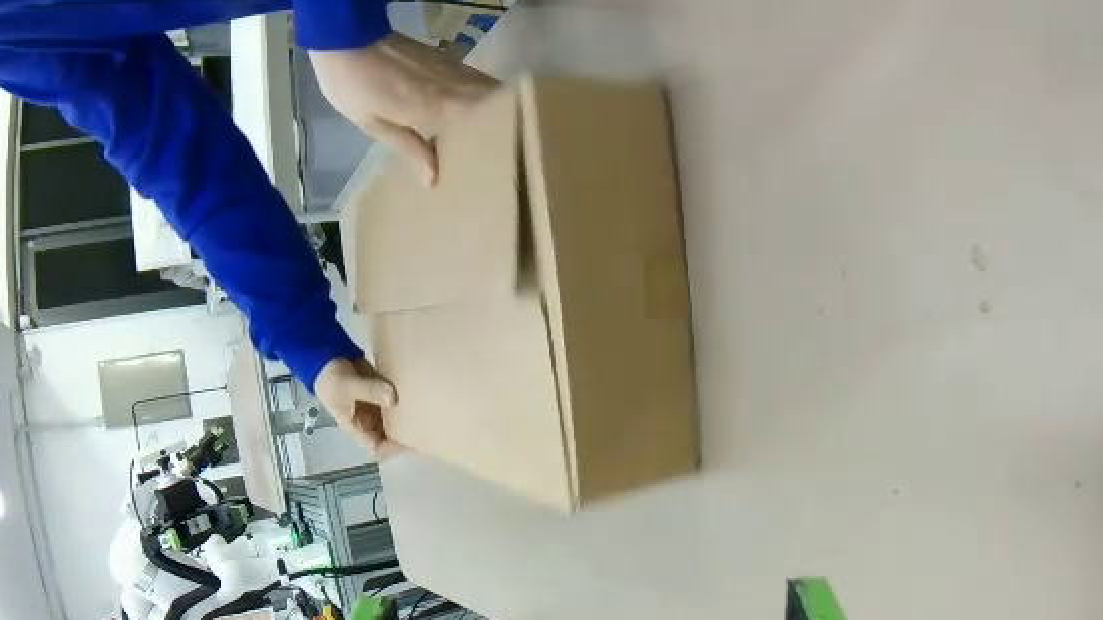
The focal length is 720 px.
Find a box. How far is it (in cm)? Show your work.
Pixel: (522, 283)
Endpoints: (500, 93), (544, 502)
Size in pixels = √((544 - 500)² + (502 - 93)²) = 411 px
True size ≈ 25.0 cm
Depth = focal length · true size / size in pixels = 720 · 25.0 / 411 = 43.8 cm
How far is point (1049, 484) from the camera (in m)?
0.267
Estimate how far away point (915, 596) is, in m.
0.338
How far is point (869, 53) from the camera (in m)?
0.305
